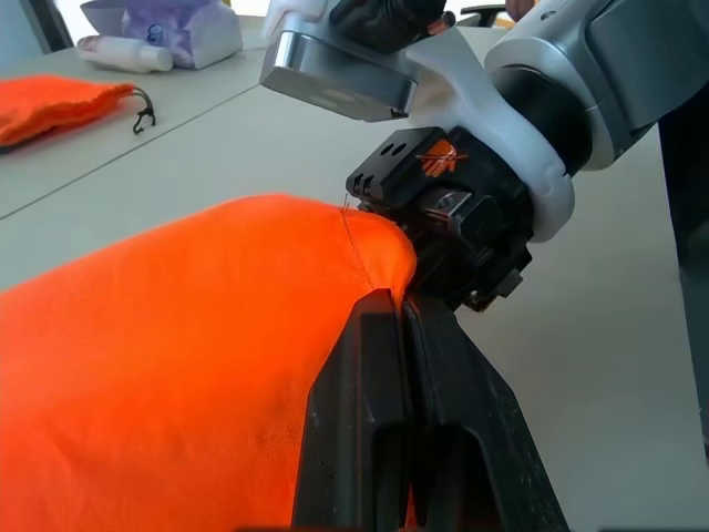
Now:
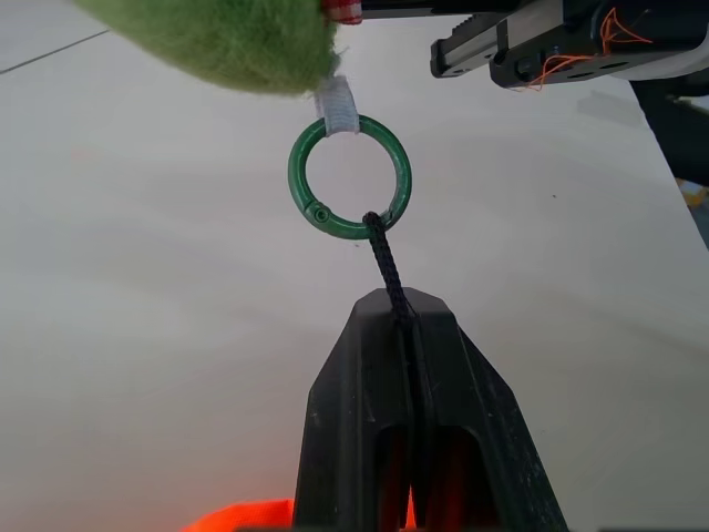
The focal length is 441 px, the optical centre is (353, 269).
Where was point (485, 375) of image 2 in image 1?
on the gripper
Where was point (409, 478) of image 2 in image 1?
on the gripper
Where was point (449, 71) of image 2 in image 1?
[414, 82]
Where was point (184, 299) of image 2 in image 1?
hidden
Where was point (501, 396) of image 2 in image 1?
on the gripper
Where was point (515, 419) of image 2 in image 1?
on the gripper
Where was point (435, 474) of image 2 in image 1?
on the gripper
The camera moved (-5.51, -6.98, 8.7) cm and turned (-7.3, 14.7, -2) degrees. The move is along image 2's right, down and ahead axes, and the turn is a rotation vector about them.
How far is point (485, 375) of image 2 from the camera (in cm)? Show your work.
In image 1: it moves with the camera, so can't triangulate
Depth ≈ 6.9 cm
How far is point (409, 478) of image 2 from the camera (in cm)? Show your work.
In image 1: it moves with the camera, so can't triangulate
Depth ≈ 6.5 cm
